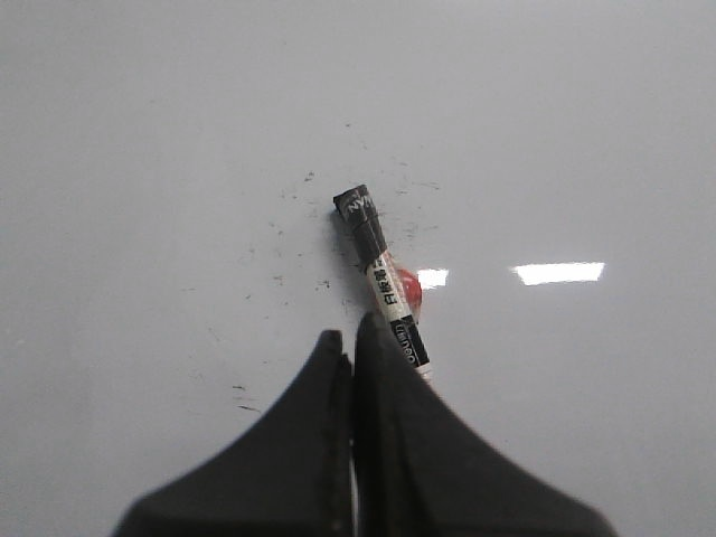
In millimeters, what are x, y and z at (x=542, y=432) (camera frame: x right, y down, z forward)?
(106, 109, 320)

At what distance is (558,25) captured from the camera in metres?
0.35

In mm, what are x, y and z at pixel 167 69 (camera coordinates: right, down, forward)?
(-127, -115, 365)

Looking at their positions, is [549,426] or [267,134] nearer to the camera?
[549,426]

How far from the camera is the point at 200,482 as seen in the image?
63 millimetres

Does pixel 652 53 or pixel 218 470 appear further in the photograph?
pixel 652 53

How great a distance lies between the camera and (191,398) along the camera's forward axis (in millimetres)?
333

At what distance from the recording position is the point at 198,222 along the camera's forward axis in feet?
1.14

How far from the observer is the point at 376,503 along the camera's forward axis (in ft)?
0.26

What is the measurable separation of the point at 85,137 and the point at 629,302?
1.170 ft

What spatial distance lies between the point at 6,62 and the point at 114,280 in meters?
0.17

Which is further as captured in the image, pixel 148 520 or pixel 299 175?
pixel 299 175

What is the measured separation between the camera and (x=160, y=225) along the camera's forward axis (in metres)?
0.35

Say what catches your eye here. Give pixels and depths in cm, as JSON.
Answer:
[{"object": "marker", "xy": [383, 281], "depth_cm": 30.9}]

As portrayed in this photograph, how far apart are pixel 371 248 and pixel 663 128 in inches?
7.74

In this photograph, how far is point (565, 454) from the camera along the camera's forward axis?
318 millimetres

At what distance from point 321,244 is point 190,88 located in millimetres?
136

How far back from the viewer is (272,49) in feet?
1.19
